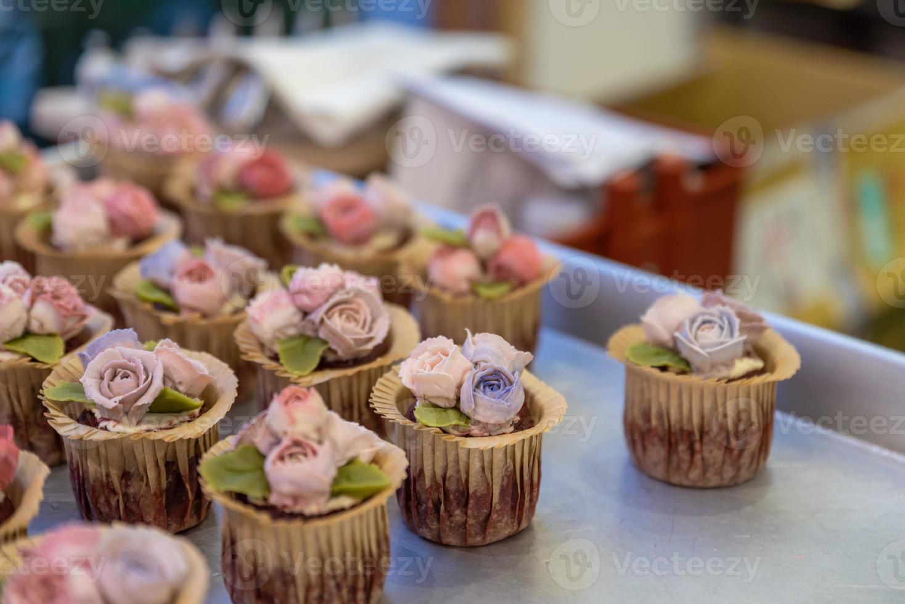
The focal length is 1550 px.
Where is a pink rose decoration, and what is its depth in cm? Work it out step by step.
Location: (352, 323)
Opposite edges: (317, 327), (389, 317)
Size in pixels = sqrt((389 - 317)^2 + (327 - 317)^2) = 73 px
Real size ≈ 2.9 cm
Depth = focal length * real size / size in pixels = 1550 * 2.9 / 73 = 61.6 cm
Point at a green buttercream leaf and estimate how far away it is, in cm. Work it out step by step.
Location: (237, 472)
Opposite edges: (198, 466), (266, 476)
Size in pixels = sqrt((266 - 198)^2 + (476 - 466)^2) = 69 px
Real size ≈ 2.4 cm
Depth = focal length * real size / size in pixels = 1550 * 2.4 / 69 = 53.9 cm
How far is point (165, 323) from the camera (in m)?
0.661
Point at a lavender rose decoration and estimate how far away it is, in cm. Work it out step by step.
Location: (711, 340)
Opposite edges: (692, 366), (734, 312)
Size in pixels = sqrt((734 - 692)^2 + (366 - 312)^2) = 68 px
Real size ≈ 2.7 cm
Depth = focal length * real size / size in pixels = 1550 * 2.7 / 68 = 61.5 cm
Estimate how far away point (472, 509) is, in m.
0.582
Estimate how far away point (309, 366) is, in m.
0.612
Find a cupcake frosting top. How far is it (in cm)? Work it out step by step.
Location: (467, 383)
Opposite edges: (399, 376), (524, 390)
Size in pixels = sqrt((524 - 399)^2 + (390 - 376)^2) = 126 px
Real size ≈ 4.6 cm
Depth = focal length * real size / size in pixels = 1550 * 4.6 / 126 = 56.6 cm
